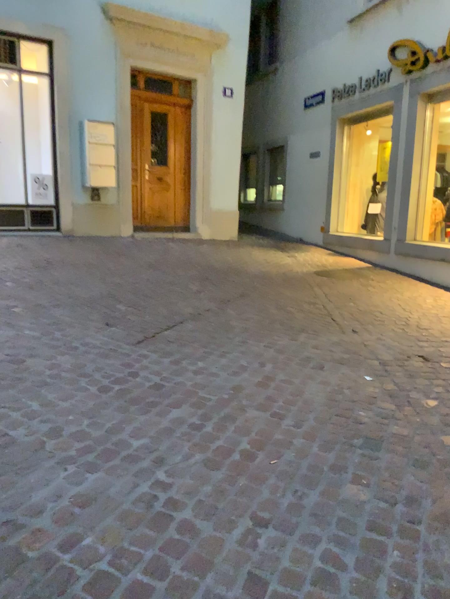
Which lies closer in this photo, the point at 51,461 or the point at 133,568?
the point at 133,568

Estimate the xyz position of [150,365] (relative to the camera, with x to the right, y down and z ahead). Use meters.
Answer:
(-0.47, 0.45, 3.12)

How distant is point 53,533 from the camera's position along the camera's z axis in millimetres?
1667

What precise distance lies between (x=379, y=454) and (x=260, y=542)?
868 mm

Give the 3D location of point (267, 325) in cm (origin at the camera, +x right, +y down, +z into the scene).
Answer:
(36, 27, 414)

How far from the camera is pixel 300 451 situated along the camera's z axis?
7.57 ft

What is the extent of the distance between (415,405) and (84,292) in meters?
2.94

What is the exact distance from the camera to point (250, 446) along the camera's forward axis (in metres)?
2.31

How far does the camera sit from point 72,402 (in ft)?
8.36

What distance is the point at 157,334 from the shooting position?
3664mm

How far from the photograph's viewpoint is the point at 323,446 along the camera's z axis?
7.75ft

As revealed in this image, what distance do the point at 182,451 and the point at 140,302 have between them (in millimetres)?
2348

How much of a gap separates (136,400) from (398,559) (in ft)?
4.83

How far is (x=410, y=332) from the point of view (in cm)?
420

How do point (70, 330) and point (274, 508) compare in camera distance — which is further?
point (70, 330)

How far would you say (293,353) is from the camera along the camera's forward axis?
356cm

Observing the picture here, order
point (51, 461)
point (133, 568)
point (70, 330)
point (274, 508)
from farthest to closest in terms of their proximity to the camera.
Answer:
point (70, 330) → point (51, 461) → point (274, 508) → point (133, 568)

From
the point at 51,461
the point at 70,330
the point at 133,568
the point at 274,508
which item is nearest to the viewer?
the point at 133,568

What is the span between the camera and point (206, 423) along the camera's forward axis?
249 cm

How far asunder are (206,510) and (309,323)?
2.64 metres

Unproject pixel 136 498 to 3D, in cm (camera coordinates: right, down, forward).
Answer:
(-33, 78, 188)

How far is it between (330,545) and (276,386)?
131 cm
